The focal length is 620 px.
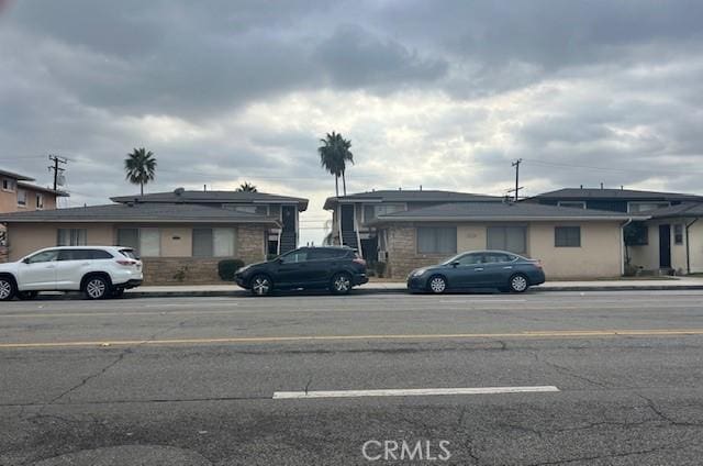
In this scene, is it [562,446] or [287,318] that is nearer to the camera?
[562,446]

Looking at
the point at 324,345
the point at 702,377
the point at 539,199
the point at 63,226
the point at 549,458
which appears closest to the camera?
the point at 549,458

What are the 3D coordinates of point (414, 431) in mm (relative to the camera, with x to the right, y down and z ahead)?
(502, 1575, 4902)

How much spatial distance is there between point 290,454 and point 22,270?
1667 cm

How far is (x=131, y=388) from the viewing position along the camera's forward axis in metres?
6.31

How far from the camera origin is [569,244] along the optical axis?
2769 centimetres

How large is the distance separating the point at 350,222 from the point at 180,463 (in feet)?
127

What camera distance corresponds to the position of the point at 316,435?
15.8 ft

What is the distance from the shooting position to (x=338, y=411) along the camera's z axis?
5.46m

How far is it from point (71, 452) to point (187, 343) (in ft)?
14.9

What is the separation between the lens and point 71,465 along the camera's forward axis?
14.0ft

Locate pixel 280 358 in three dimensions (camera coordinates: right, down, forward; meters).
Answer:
(-0.89, 1.58, 7.77)

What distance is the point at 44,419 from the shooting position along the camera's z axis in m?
5.30

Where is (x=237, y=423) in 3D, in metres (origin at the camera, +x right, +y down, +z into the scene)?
(-0.94, 1.58, 5.11)

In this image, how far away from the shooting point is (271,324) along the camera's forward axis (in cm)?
1112

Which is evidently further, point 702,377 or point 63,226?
point 63,226

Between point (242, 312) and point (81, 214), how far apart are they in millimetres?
16350

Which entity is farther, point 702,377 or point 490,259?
point 490,259

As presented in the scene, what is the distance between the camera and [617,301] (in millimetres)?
15656

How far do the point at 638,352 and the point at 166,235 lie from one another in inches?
885

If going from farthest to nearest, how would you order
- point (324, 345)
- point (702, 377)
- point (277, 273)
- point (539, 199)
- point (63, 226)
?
point (539, 199), point (63, 226), point (277, 273), point (324, 345), point (702, 377)

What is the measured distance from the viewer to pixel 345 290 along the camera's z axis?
779 inches

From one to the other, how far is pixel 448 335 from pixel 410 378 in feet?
9.86
